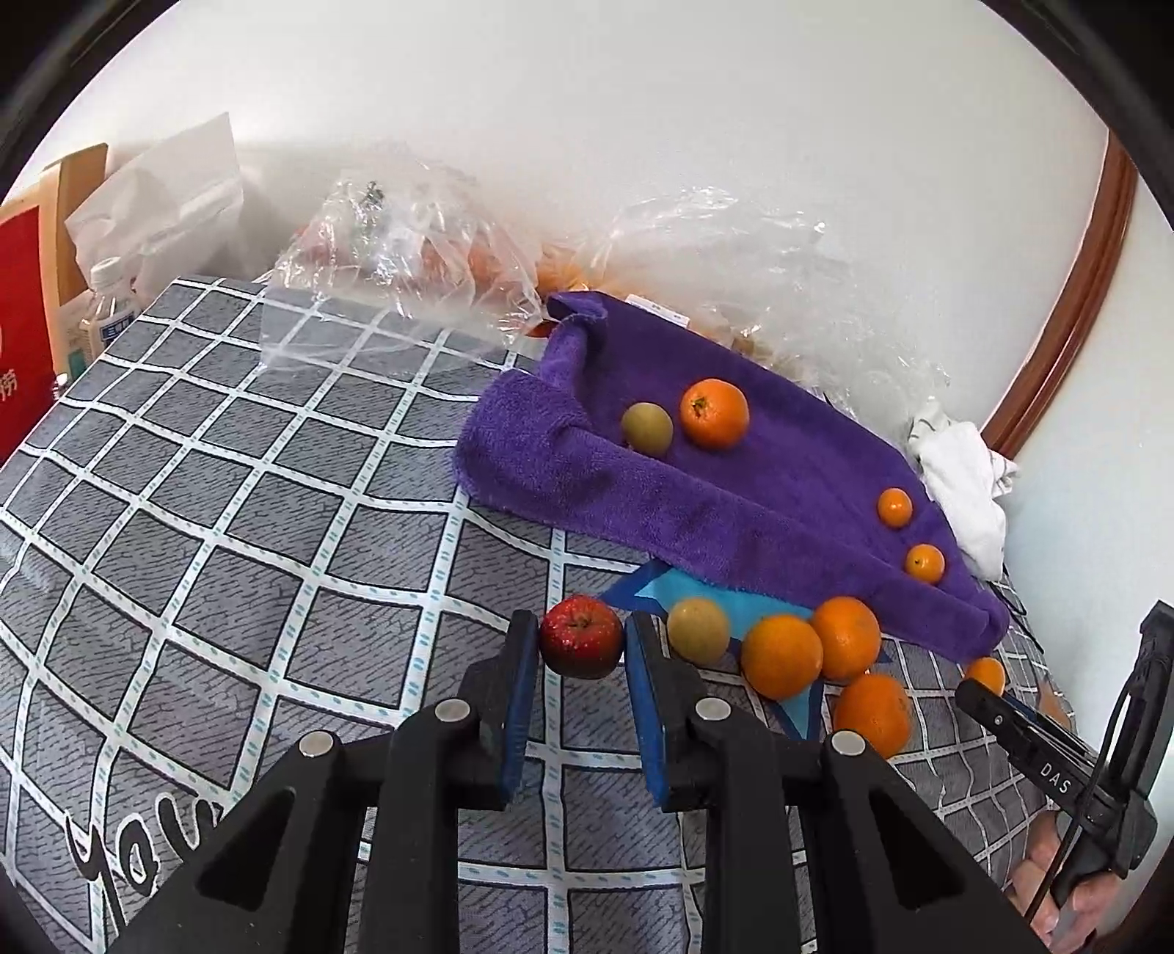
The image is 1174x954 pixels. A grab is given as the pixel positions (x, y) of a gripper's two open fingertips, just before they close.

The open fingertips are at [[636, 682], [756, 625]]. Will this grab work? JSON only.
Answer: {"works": false, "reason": "blocked"}

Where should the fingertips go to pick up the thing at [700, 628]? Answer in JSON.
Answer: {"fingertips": [[679, 694], [701, 583]]}

